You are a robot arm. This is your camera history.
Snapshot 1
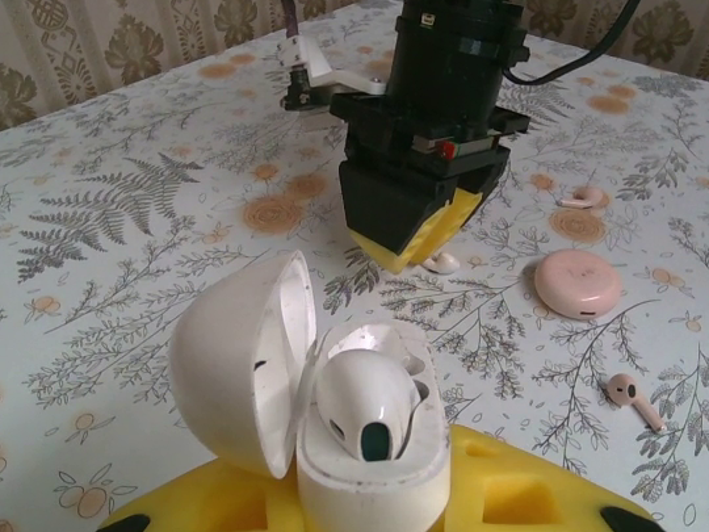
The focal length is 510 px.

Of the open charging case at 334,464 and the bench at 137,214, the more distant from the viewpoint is the bench.
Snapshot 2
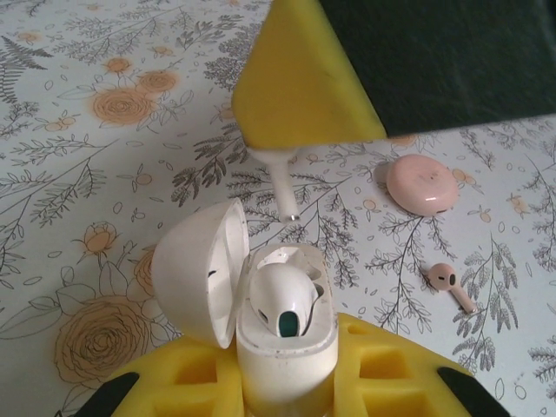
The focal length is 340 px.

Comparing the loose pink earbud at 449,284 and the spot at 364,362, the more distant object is the loose pink earbud at 449,284.
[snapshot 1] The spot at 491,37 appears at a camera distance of 22.9 centimetres.
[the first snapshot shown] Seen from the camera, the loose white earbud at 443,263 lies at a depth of 32.2 centimetres.
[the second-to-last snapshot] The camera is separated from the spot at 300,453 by 6.4 centimetres.
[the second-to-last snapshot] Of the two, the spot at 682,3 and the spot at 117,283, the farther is the spot at 682,3.
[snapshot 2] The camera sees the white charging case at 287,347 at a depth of 5.9 centimetres.
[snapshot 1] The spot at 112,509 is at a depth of 21.9 centimetres.
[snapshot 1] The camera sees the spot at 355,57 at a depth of 58.9 centimetres.
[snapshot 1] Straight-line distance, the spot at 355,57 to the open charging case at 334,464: 59.1 centimetres.
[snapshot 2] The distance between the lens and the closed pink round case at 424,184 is 22.5 centimetres.
